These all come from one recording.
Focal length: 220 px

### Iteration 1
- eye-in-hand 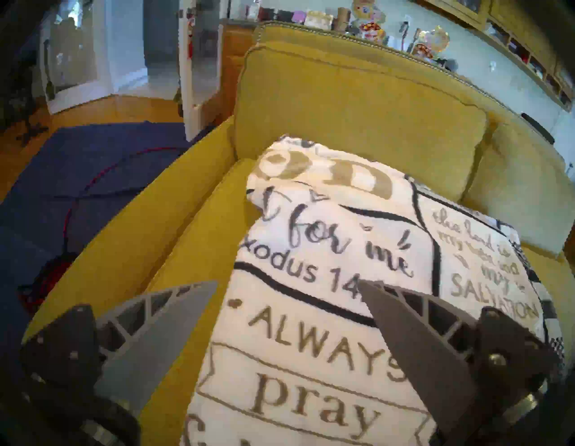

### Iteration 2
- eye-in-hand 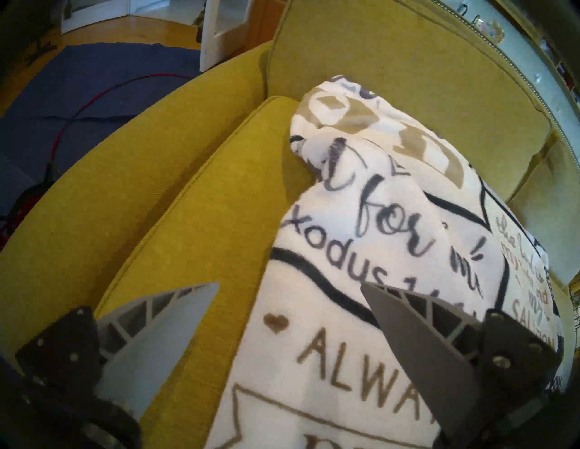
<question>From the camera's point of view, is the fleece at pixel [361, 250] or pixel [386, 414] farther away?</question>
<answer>the fleece at pixel [361, 250]</answer>
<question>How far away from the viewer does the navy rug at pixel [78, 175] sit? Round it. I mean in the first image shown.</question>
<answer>1.3 m</answer>
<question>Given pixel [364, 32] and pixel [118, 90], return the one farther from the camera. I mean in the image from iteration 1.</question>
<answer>pixel [118, 90]</answer>
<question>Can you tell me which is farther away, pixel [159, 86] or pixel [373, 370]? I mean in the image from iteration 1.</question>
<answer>pixel [159, 86]</answer>
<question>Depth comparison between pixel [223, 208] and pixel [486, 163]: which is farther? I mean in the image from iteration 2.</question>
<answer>pixel [486, 163]</answer>
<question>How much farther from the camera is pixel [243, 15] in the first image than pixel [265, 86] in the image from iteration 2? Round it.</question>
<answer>0.9 m</answer>
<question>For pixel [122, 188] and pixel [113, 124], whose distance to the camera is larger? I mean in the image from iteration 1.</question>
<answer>pixel [113, 124]</answer>
